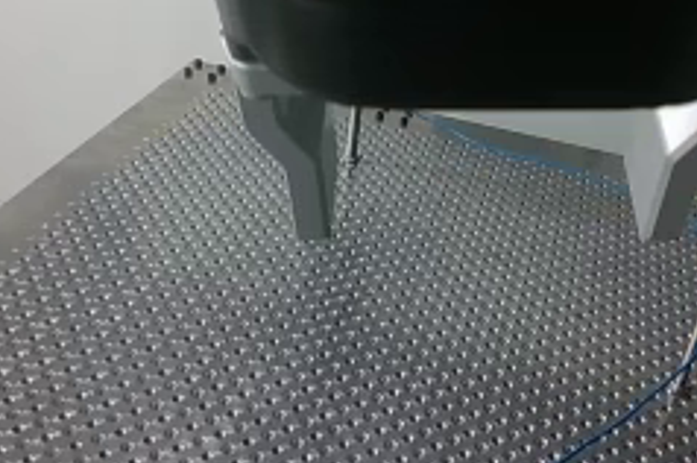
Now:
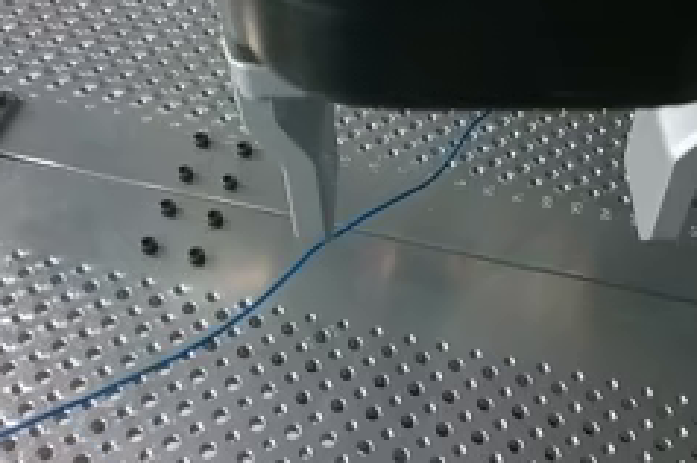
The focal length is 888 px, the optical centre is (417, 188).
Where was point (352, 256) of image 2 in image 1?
out of view
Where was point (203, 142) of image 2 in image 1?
out of view
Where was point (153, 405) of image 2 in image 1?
out of view
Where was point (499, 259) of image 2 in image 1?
out of view
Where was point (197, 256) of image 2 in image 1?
out of view
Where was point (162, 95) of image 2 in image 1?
out of view
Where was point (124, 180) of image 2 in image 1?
out of view
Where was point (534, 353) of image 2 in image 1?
out of view
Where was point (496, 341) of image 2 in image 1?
out of view
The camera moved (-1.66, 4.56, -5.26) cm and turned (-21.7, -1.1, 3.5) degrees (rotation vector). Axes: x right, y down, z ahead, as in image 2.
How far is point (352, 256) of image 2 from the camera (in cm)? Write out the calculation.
Same point in image 1: out of view, so can't triangulate
Estimated depth: about 55.2 cm
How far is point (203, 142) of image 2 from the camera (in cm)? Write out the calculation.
Same point in image 1: out of view, so can't triangulate
Estimated depth: about 59.9 cm
